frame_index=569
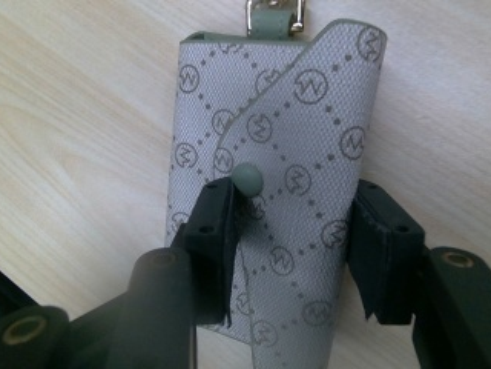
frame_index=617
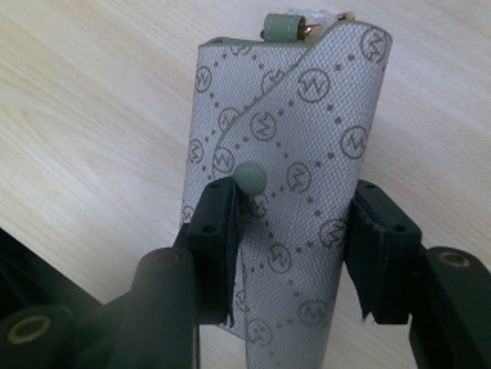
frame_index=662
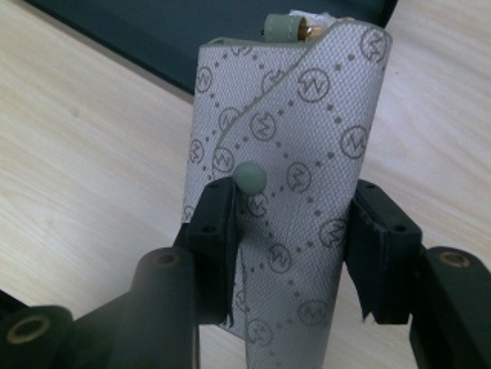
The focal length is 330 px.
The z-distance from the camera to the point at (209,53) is 98 millimetres.
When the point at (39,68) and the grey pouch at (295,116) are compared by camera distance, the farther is the point at (39,68).
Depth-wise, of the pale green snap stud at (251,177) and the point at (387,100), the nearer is the pale green snap stud at (251,177).
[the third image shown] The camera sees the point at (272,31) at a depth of 103 millimetres.
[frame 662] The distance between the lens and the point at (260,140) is 92 millimetres.
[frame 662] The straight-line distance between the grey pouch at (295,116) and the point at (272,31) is 35 millimetres.
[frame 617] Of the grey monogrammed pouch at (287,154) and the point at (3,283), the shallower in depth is the grey monogrammed pouch at (287,154).
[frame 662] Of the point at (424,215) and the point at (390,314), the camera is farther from the point at (424,215).
